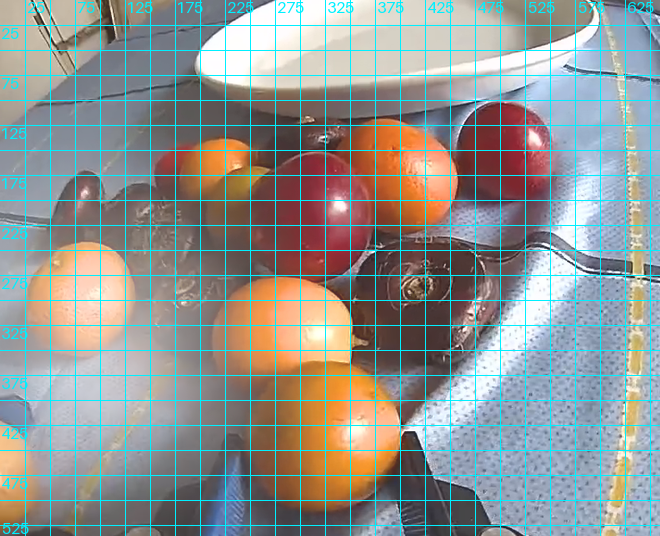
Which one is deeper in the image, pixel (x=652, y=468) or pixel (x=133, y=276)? Pixel (x=133, y=276).
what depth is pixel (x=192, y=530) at Around 0.08m.
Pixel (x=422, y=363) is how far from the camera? Around 0.13m.
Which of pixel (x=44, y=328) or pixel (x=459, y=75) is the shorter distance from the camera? Pixel (x=44, y=328).
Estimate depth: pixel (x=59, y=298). Around 0.16m.
